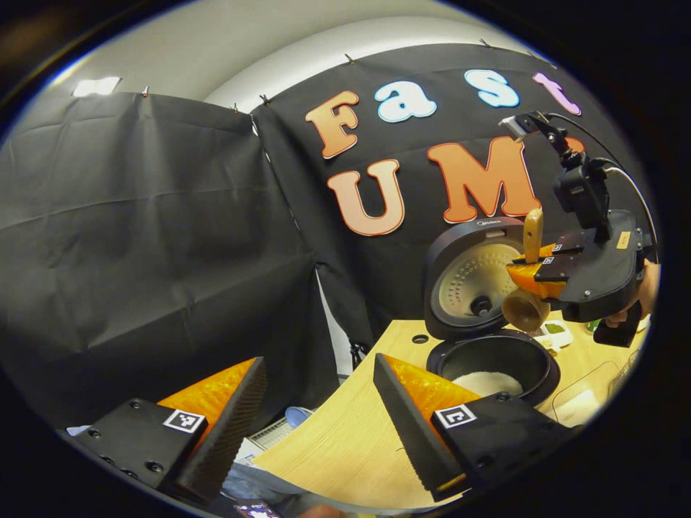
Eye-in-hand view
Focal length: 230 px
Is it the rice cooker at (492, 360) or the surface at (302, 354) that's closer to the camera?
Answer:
The rice cooker at (492, 360)
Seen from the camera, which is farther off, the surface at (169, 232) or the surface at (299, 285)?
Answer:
The surface at (299, 285)
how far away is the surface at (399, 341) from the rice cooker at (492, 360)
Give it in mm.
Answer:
422mm
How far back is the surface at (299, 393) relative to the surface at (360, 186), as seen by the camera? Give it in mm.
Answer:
173mm
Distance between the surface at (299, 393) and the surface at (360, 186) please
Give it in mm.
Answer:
1277mm
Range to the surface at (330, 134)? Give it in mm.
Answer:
886mm
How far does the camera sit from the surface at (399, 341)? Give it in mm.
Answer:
780mm
